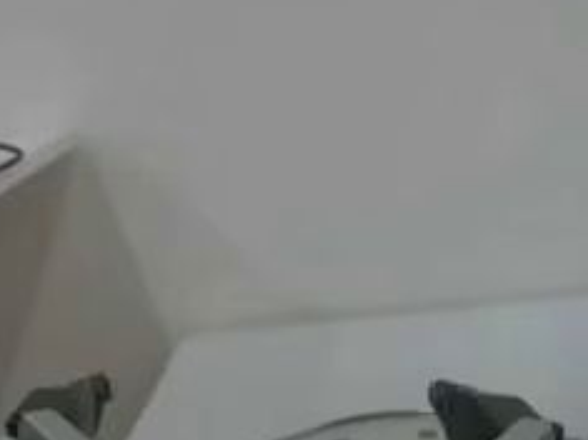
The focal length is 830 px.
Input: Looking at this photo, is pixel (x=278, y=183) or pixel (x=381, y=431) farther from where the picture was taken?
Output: Pixel (x=278, y=183)
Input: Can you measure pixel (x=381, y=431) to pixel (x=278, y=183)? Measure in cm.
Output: 25.0 cm
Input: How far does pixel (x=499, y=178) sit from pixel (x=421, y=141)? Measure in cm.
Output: 7.1 cm
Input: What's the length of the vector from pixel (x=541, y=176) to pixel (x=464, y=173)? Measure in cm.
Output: 6.2 cm
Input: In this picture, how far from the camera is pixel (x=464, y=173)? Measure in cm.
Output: 69.5 cm
